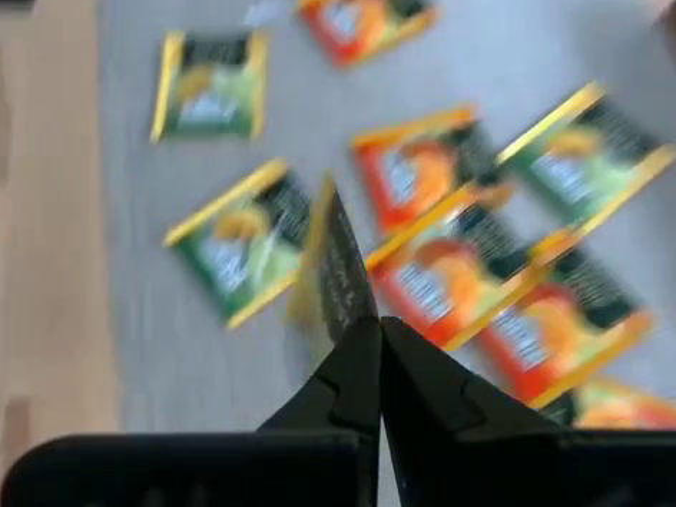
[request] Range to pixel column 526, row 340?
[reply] The camera is 23.3 cm from pixel column 526, row 340.
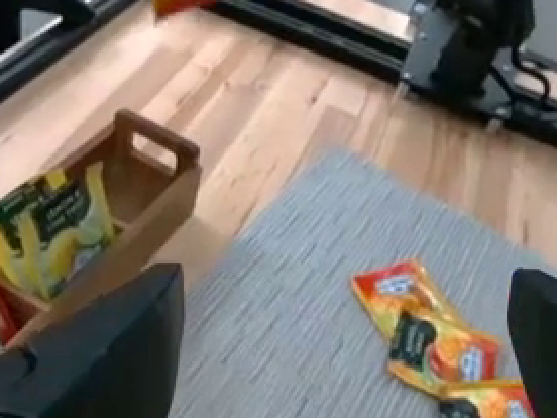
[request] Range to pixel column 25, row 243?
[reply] The camera is 37.8 cm from pixel column 25, row 243.
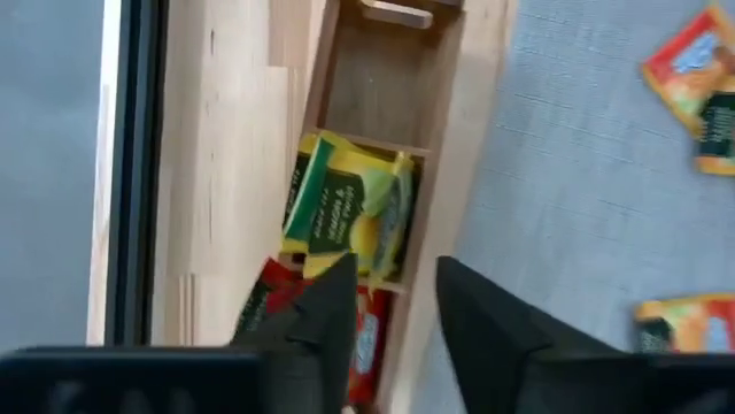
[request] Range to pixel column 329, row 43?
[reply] The camera is 20.5 cm from pixel column 329, row 43.
